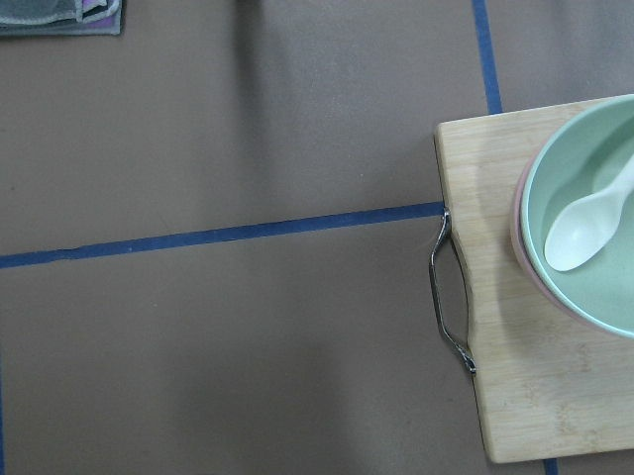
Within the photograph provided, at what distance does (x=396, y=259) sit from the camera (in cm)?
34.0

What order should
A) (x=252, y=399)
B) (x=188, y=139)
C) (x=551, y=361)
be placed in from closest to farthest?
(x=551, y=361)
(x=252, y=399)
(x=188, y=139)

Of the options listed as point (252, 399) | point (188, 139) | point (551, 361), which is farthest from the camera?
point (188, 139)

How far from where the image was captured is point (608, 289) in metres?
0.287

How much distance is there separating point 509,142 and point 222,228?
22.0cm

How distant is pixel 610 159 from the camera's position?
0.968 ft

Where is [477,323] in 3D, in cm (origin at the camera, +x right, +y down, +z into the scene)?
(11.1, 6.1, 31.8)

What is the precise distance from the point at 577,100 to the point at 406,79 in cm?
12.7

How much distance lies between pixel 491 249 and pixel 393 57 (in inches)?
6.47

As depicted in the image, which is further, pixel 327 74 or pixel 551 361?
pixel 327 74

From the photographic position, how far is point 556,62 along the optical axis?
1.134ft

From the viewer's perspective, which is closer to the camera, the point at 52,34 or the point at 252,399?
the point at 252,399

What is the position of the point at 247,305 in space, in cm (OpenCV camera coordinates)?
(-5.3, 5.2, 34.5)

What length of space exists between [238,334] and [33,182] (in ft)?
0.677

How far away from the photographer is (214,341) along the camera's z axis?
0.344 m

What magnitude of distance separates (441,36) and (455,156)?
10.1 centimetres

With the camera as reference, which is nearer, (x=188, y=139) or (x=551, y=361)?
(x=551, y=361)

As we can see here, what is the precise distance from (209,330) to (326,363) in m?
0.091

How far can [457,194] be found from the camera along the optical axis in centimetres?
32.8

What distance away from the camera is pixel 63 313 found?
35.4 cm

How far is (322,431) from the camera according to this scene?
1.089ft

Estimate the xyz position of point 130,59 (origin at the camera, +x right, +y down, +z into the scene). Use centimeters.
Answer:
(-15.2, -14.3, 37.0)

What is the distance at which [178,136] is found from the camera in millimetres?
361
